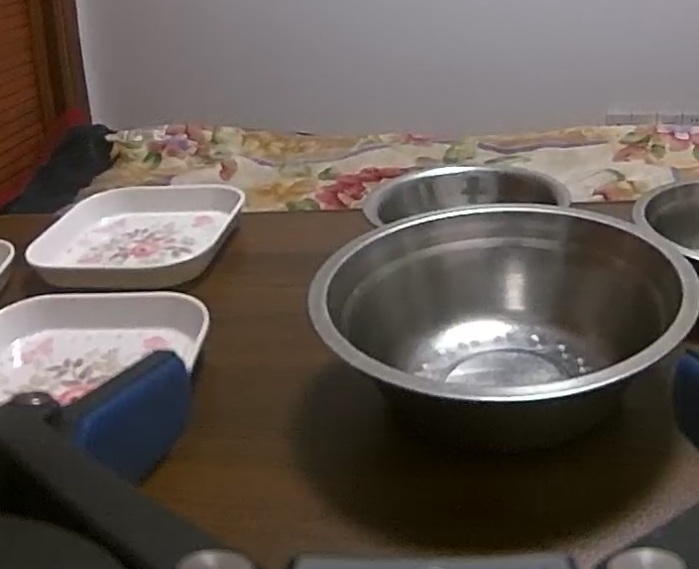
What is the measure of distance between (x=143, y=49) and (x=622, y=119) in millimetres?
1607

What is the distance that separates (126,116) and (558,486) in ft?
8.032

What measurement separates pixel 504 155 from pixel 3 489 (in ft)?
4.694

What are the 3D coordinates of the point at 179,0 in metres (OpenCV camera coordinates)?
(-0.577, -0.911, 2.245)

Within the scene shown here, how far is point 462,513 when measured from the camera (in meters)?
0.276

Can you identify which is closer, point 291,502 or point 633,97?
point 291,502

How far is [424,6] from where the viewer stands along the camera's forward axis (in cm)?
210.8

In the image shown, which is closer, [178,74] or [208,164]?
[208,164]

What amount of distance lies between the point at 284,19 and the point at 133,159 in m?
0.978

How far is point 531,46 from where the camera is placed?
2.102 m

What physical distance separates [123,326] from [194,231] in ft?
0.459

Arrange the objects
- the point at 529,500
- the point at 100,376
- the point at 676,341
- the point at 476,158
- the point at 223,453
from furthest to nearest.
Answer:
the point at 476,158 → the point at 100,376 → the point at 223,453 → the point at 529,500 → the point at 676,341

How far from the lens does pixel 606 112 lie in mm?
2152

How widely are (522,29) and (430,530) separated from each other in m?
2.071

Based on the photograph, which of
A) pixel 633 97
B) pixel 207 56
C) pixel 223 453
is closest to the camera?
pixel 223 453

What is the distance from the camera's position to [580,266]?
1.183 ft

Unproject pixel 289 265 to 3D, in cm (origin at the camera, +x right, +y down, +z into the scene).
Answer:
(-4.0, -1.2, 48.6)

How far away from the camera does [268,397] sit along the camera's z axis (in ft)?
1.172

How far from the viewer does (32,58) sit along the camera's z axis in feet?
4.470

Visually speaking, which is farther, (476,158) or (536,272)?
(476,158)

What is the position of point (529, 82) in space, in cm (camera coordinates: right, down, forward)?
(55.3, -61.7, 215.5)

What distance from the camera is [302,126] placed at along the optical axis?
235.8 centimetres

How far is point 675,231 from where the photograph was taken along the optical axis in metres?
0.426
